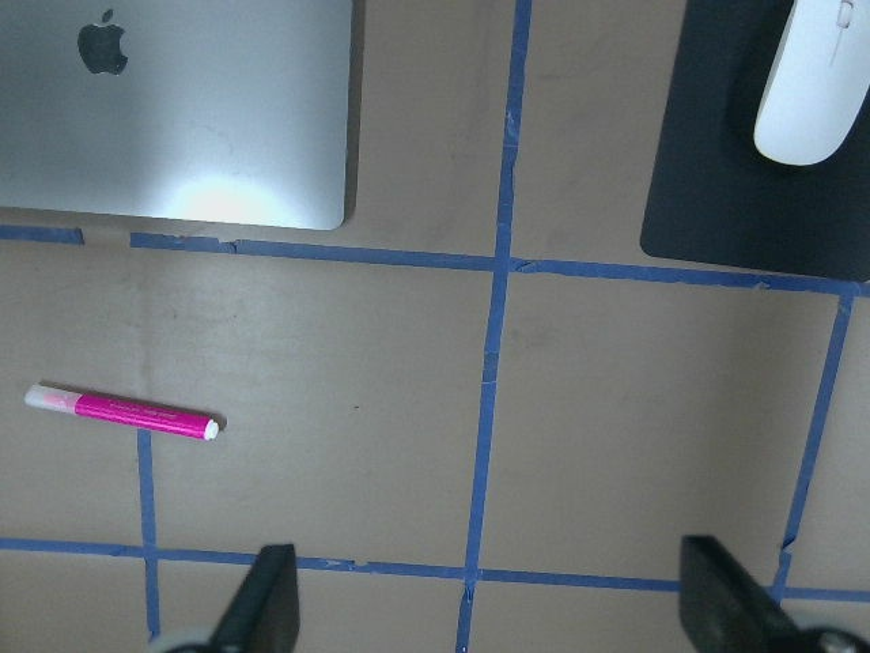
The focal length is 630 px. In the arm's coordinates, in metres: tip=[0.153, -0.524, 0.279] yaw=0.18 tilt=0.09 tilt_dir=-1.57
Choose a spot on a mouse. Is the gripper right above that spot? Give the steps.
Mouse: at (817, 85)
Going straight down, the gripper lands at: (463, 335)
Error right in the picture ≈ 0.219 m
Error up in the picture ≈ 0.159 m
Picture right, in the arm's axes = (cos(yaw), sin(yaw)) = (cos(0.18), sin(0.18)) = (0.984, 0.179)
Picture up, in the arm's axes = (-sin(yaw), cos(yaw)) = (-0.179, 0.984)
Move = error right * picture right + error up * picture up = 0.219 * (0.984, 0.179) + 0.159 * (-0.179, 0.984) = (0.187, 0.196) m
Target = tip + move = (0.153, -0.524) + (0.187, 0.196) = (0.340, -0.328) m
Length of the move = sqrt(0.187^2 + 0.196^2) = 0.271 m
Lined up (within 0.02 m)? 0.271 >= 0.02, so no
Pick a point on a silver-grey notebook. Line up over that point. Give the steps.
Silver-grey notebook: at (182, 109)
Going straight down, the gripper lands at: (463, 335)
Error right in the picture ≈ -0.174 m
Error up in the picture ≈ 0.152 m
Picture right, in the arm's axes = (cos(yaw), sin(yaw)) = (cos(0.18), sin(0.18)) = (0.984, 0.179)
Picture up, in the arm's axes = (-sin(yaw), cos(yaw)) = (-0.179, 0.984)
Move = error right * picture right + error up * picture up = -0.174 * (0.984, 0.179) + 0.152 * (-0.179, 0.984) = (-0.198, 0.118) m
Target = tip + move = (0.153, -0.524) + (-0.198, 0.118) = (-0.045, -0.406) m
Length of the move = sqrt((-0.198)^2 + 0.118^2) = 0.230 m
Already lined up (within 0.02 m)? 0.230 >= 0.02, so no
